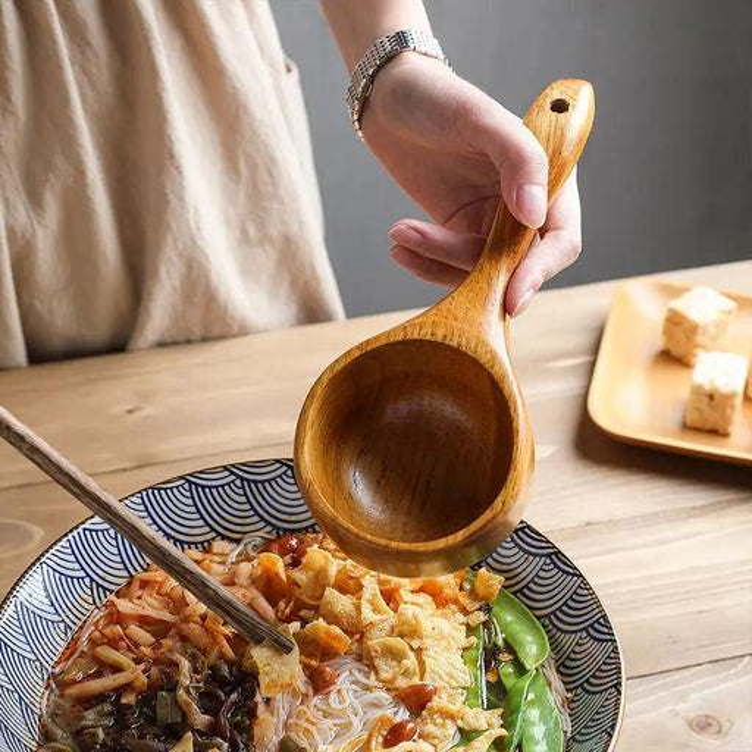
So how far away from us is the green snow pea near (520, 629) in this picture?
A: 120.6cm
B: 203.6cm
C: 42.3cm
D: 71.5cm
D
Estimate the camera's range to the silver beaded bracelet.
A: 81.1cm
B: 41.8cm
A
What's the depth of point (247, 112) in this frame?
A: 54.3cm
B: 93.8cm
B
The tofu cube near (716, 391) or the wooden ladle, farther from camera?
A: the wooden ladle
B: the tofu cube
B
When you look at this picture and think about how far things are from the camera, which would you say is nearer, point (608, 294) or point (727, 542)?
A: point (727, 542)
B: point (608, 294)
A
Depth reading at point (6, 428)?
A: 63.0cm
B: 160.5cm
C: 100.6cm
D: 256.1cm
A
